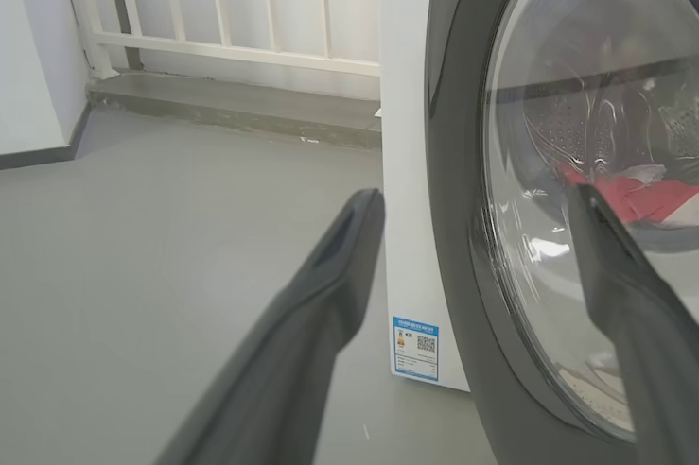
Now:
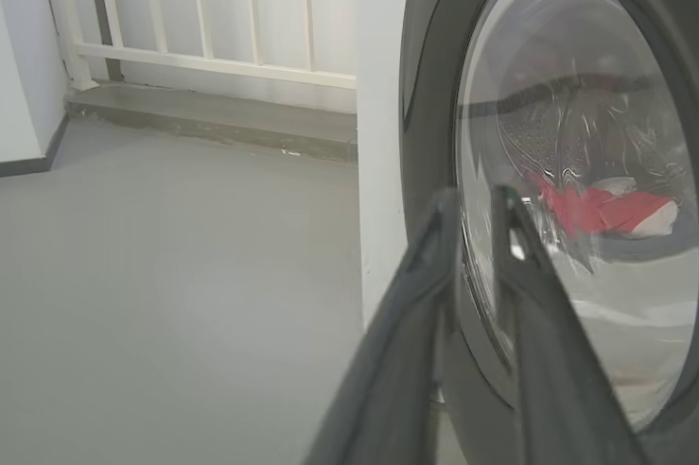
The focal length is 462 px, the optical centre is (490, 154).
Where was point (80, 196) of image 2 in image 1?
[105, 184]
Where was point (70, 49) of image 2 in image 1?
[90, 38]
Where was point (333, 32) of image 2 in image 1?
[350, 18]
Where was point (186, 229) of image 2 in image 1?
[209, 216]
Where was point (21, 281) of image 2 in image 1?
[49, 268]
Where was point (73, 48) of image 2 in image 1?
[93, 37]
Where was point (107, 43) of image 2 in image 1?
[126, 31]
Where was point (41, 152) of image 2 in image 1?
[64, 141]
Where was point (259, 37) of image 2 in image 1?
[276, 24]
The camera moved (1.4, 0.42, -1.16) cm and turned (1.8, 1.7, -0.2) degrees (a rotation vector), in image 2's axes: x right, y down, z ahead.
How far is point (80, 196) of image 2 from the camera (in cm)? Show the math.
In image 1: (105, 184)
Lens distortion: too large to triangulate
Depth by eye ~ 119.1 cm
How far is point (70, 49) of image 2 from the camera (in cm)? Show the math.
In image 1: (90, 38)
Lens distortion: too large to triangulate
Depth by eye ~ 152.1 cm
